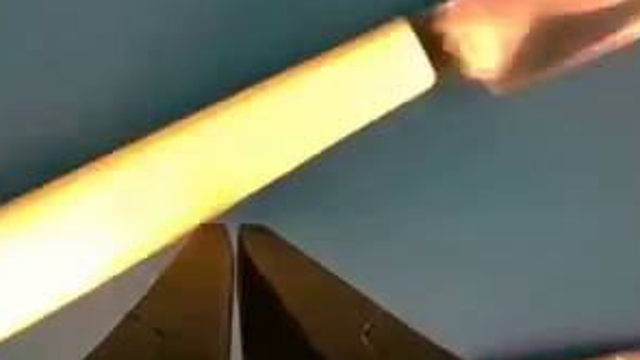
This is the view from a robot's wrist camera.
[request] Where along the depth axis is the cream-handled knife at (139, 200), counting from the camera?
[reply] 0.113 m.
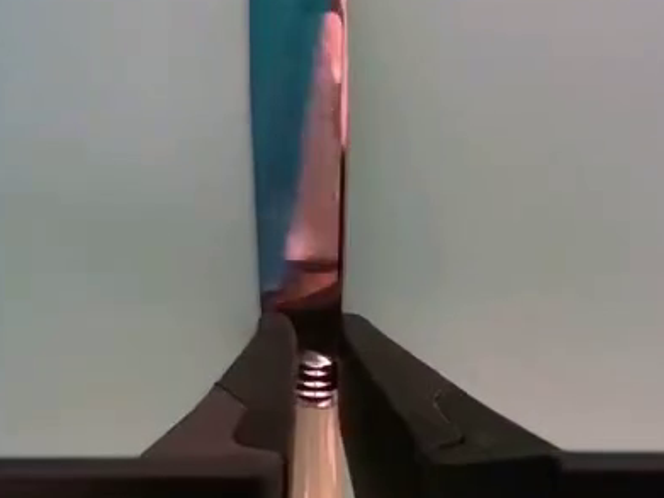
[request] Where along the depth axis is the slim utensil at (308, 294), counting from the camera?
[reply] 0.105 m.
